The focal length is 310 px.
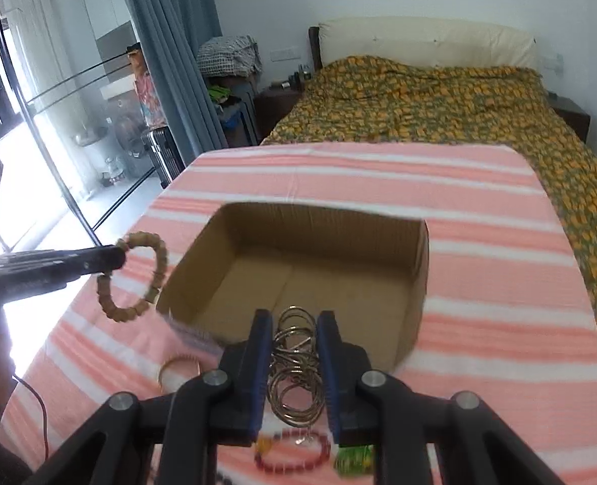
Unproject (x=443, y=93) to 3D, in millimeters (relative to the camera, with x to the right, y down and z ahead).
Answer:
(932, -946, 1661)

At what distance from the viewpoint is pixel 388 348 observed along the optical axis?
0.339 m

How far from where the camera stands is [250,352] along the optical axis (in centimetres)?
9.5

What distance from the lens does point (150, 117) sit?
174.2 cm

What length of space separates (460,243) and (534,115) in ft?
5.676

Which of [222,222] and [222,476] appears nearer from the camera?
[222,476]

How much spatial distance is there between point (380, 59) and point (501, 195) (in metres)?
1.741

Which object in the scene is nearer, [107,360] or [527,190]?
[107,360]

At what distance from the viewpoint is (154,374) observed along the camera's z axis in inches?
14.30

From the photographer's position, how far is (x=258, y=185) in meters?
0.670

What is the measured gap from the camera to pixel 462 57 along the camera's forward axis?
167.1 centimetres

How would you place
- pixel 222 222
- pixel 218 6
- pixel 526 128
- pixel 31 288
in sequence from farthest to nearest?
pixel 218 6, pixel 526 128, pixel 222 222, pixel 31 288

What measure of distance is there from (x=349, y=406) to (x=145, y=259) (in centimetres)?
56.5

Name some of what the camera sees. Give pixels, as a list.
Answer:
- open cardboard box (420,271)
- gold bangle (180,369)
- red bead bracelet (294,452)

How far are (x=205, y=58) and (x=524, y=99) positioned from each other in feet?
7.599

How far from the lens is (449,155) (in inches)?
24.95

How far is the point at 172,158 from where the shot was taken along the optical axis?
6.292 feet

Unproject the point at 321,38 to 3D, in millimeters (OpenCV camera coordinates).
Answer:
(185, -1548, 1980)
